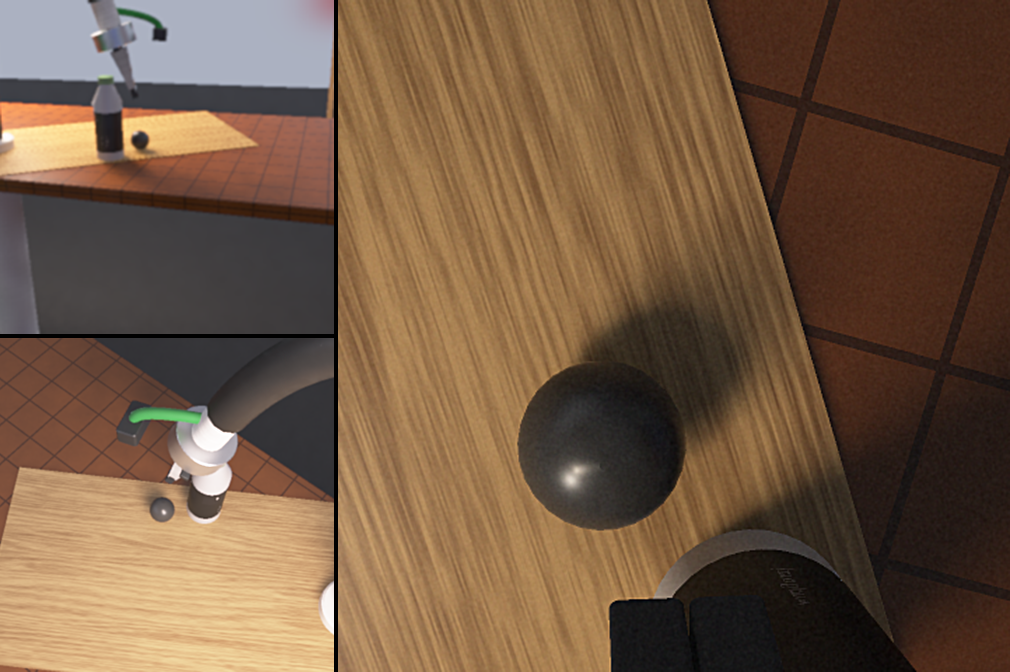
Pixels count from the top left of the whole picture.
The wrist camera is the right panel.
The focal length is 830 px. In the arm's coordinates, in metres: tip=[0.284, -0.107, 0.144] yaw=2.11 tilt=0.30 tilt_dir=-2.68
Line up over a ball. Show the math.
Ball: at (601, 446)
Spot straight below the gripper: (643, 479)
Gap right in the image ≈ -0.008 m
Gap up in the image ≈ 0.008 m
Image right, in the arm's axes = (cos(yaw), sin(yaw)) = (cos(2.11), sin(2.11)) = (-0.513, 0.858)
Image up, in the arm's axes = (-sin(yaw), cos(yaw)) = (-0.858, -0.513)
Move = gap right × image right + gap up × image up = -0.008 × (-0.513, 0.858) + 0.008 × (-0.858, -0.513) = (-0.003, -0.011) m
Target = tip + move = (0.284, -0.107) + (-0.003, -0.011) = (0.281, -0.118) m
Distance to move = √((-0.003)² + (-0.011)²) = 0.011 m
Lined up to begin with (within 0.02 m)? 0.011 < 0.02, so yes
